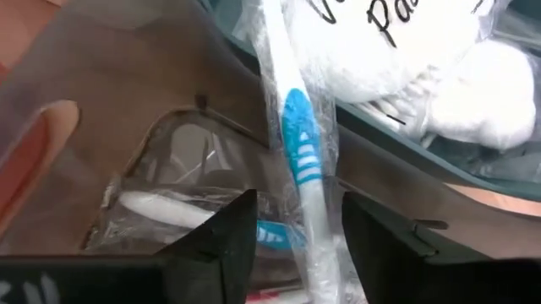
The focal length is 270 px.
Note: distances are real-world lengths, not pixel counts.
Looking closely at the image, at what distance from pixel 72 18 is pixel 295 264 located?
17.6cm

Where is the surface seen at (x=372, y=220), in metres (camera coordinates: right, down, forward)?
(0.029, 0.020, 0.079)

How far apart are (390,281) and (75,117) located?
6.17 inches

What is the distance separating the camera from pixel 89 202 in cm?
13.4

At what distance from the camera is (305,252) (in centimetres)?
9.7

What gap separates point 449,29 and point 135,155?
0.15 m

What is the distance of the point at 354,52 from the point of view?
11.0cm

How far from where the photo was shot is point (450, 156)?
141mm

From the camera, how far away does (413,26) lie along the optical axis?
10.7 centimetres

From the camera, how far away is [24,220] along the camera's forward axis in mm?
128

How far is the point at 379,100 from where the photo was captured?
0.12 metres

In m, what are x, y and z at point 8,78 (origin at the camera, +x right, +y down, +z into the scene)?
(-0.132, -0.037, 0.135)

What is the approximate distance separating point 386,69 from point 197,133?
9.9cm

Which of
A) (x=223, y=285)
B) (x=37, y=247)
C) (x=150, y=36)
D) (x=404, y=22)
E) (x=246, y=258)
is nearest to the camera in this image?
(x=223, y=285)

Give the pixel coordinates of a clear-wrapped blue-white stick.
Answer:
[300, 143]

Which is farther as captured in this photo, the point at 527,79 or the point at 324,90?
the point at 527,79

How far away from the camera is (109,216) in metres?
0.14

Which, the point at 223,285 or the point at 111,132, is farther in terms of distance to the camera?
the point at 111,132
